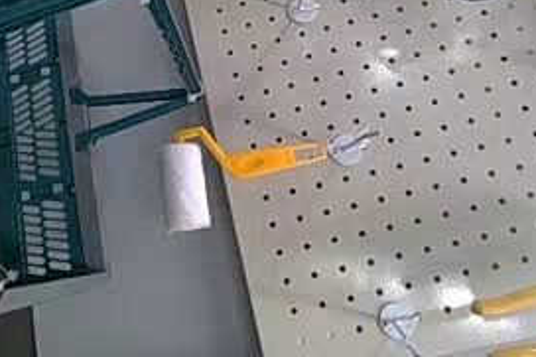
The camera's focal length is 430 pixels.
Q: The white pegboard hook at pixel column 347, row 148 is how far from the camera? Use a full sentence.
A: The scene depth at the white pegboard hook at pixel column 347, row 148 is 45.8 centimetres.
